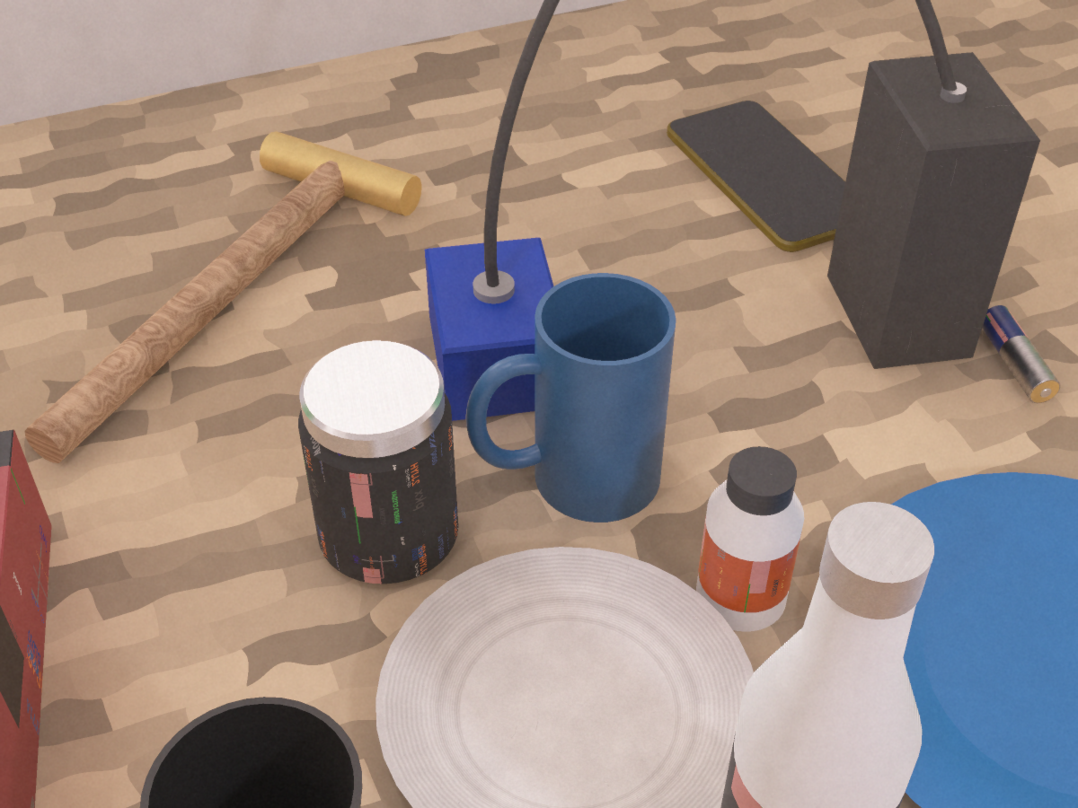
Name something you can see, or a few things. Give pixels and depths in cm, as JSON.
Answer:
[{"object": "jar", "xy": [379, 461], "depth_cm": 60.1}, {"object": "hammer", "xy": [222, 281], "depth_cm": 79.5}]

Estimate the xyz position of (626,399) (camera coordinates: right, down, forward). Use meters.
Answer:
(0.041, -0.002, 0.632)

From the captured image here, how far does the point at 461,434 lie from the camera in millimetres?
737

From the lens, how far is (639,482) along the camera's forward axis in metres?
0.680

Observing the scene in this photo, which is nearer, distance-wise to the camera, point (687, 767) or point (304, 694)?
point (687, 767)

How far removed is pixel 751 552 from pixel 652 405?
0.089 meters

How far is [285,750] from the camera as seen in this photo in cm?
52.9

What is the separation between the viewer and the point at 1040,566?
0.668 m

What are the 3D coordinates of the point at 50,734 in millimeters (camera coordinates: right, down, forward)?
(-219, 148, 604)

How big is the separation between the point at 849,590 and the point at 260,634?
0.345m

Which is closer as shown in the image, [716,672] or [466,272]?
[716,672]

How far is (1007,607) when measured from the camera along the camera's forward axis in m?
0.650

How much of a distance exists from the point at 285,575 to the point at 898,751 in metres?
0.340

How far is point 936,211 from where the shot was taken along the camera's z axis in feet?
2.287

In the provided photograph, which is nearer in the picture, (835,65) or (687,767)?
(687,767)

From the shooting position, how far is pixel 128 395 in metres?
0.744

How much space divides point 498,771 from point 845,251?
0.382m

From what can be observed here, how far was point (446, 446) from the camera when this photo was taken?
0.622 m
